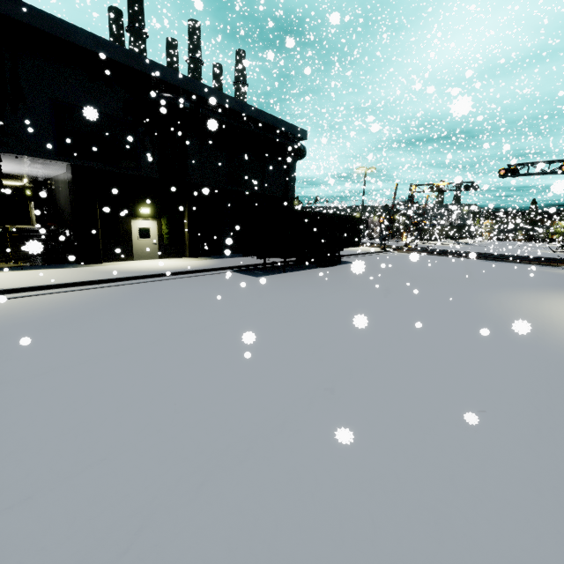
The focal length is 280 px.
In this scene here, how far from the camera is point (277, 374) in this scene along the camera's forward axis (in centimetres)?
517

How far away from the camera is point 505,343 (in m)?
7.10

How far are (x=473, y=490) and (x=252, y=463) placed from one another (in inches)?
93.8

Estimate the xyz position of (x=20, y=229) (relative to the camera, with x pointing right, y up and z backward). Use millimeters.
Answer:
(-17474, 3507, -18859)

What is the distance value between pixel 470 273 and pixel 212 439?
20.7 meters

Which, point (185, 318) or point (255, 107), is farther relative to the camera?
point (255, 107)

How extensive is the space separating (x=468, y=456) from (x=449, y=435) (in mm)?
323

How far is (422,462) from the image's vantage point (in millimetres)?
3342

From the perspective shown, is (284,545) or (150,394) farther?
(150,394)

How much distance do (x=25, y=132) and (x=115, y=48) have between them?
18.9 feet

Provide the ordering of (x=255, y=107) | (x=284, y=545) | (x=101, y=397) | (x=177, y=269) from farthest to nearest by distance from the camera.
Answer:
(x=255, y=107), (x=177, y=269), (x=101, y=397), (x=284, y=545)

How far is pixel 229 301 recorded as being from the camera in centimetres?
984

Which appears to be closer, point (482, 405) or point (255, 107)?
point (482, 405)

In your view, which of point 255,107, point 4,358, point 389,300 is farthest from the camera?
point 255,107

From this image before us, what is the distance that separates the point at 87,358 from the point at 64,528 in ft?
11.9

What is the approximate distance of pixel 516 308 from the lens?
34.3 ft

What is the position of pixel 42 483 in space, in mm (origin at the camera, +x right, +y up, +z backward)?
(-2446, -2059, -2883)

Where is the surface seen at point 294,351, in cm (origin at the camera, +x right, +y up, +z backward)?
(28, -151, -615)

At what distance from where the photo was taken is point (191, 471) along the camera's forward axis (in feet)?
10.1

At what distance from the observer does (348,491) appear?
2.93 metres

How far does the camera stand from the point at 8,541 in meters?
2.36

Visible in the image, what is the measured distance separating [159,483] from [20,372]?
3.85m

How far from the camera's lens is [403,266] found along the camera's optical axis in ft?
69.6
